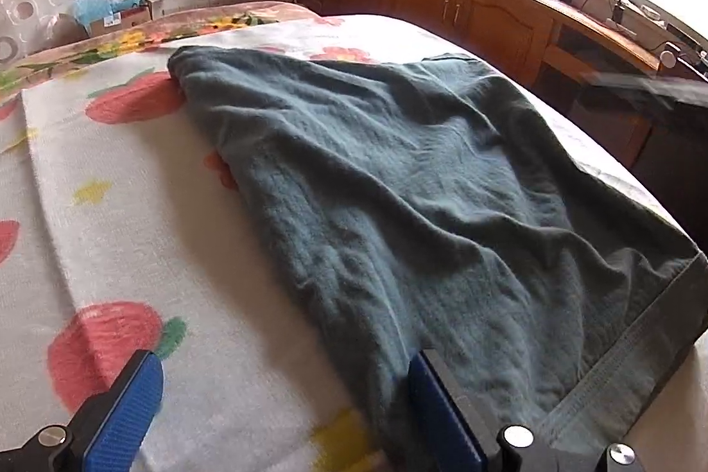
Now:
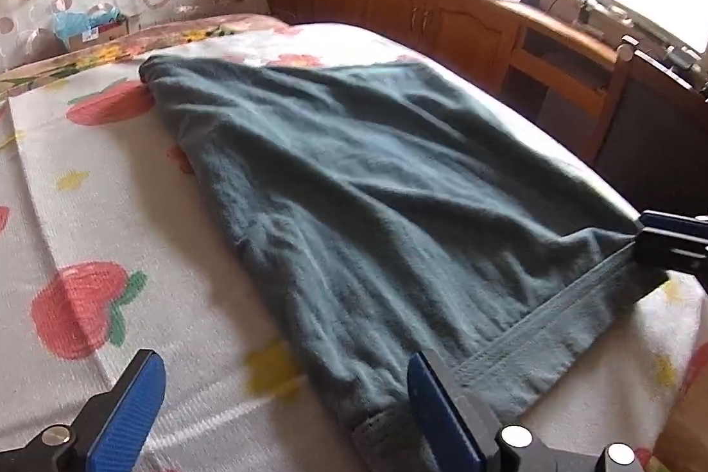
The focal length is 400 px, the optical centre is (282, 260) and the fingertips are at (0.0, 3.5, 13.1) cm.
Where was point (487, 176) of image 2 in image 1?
[549, 197]
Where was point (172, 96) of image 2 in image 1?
[208, 94]
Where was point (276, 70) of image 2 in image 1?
[325, 64]
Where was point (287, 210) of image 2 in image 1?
[357, 242]
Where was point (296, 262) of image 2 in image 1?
[377, 317]
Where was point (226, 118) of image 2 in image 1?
[279, 125]
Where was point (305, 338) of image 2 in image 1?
[382, 405]
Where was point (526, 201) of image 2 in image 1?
[586, 225]
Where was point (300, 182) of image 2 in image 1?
[368, 206]
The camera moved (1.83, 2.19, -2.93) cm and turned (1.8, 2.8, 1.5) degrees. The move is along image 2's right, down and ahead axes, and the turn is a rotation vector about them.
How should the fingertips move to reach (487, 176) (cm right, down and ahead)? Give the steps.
In image 1: (549, 197)
Lens distortion: too large to triangulate
Depth by eye ≈ 21.9 cm
Right of the camera ≈ 12.6 cm
Down from the camera ≈ -5.1 cm
Offset = (right, down, depth) − fingertips = (12.6, -5.1, 21.9) − (0.0, 3.5, 13.1) = (12.6, -8.6, 8.8) cm
Would closing now pinch that exact spot? no
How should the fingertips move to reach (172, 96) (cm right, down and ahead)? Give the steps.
In image 1: (208, 94)
Lens distortion: too large to triangulate
Depth by eye ≈ 25.4 cm
Right of the camera ≈ -7.6 cm
Down from the camera ≈ -11.4 cm
Offset = (right, down, depth) − fingertips = (-7.6, -11.4, 25.4) − (0.0, 3.5, 13.1) = (-7.6, -14.9, 12.3) cm
Would closing now pinch that exact spot? no
